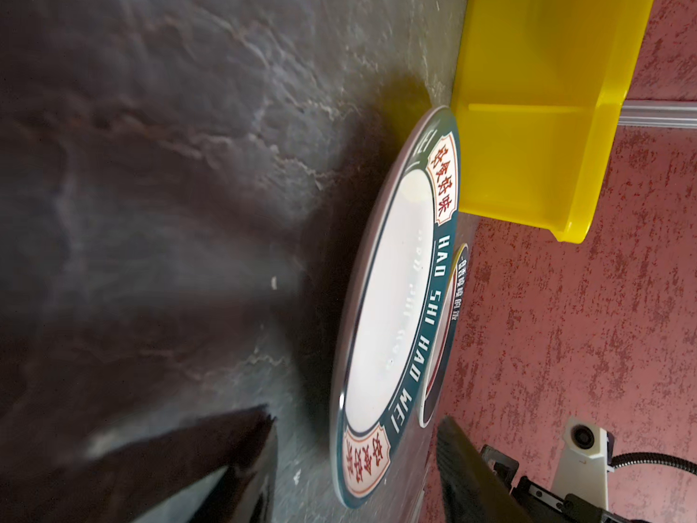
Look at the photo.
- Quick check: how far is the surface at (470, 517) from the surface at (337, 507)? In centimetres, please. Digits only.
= 13.3
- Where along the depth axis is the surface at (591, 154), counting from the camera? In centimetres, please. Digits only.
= 18.3
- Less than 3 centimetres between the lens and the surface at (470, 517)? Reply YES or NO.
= NO
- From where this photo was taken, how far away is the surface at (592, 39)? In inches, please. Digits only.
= 6.9
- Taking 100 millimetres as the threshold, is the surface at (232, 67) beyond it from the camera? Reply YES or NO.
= NO
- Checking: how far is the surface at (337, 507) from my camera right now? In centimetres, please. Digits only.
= 17.9
